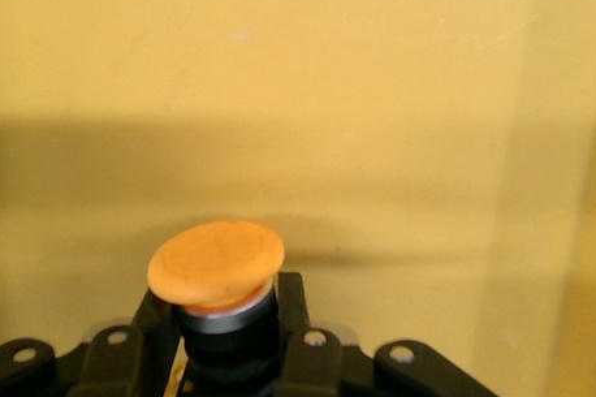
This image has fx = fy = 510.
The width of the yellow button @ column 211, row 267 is 0.039 m.
